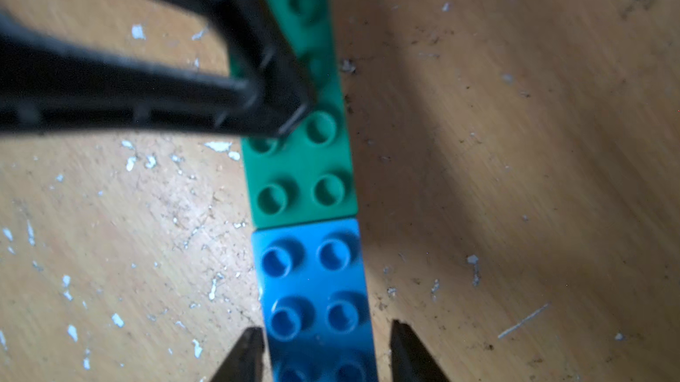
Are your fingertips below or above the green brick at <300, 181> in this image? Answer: below
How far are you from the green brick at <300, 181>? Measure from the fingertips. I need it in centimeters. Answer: 5.1 cm
